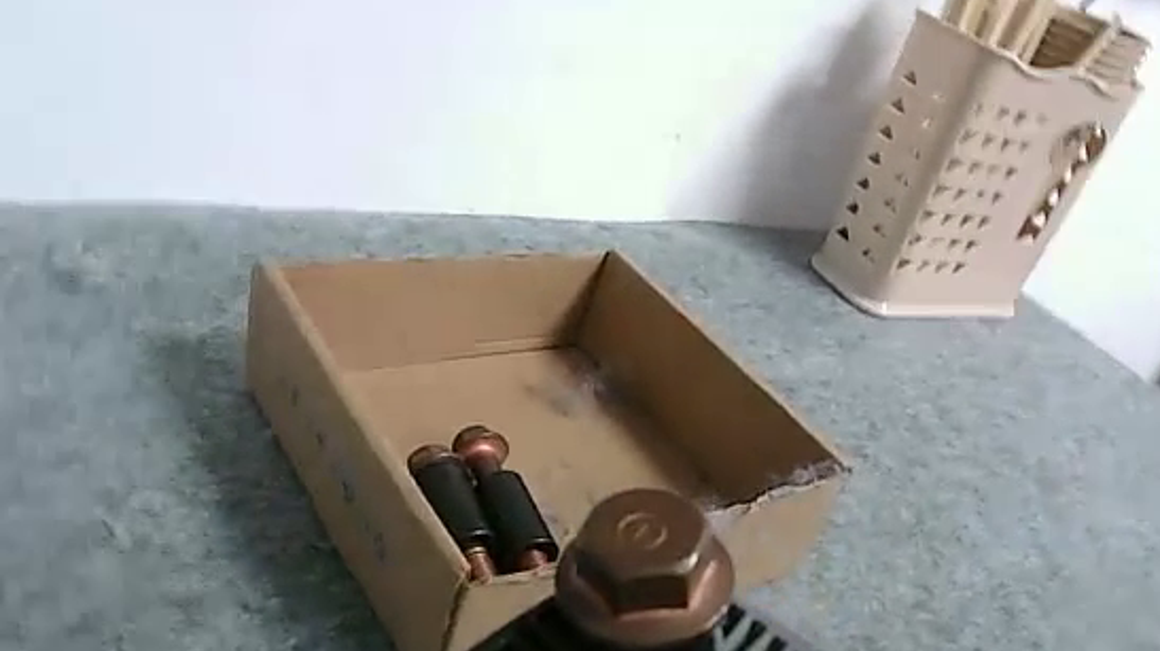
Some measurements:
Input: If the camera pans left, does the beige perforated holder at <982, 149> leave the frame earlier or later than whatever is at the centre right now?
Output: earlier
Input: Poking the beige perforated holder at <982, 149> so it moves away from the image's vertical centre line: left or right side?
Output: left
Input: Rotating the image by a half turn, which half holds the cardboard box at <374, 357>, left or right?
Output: right
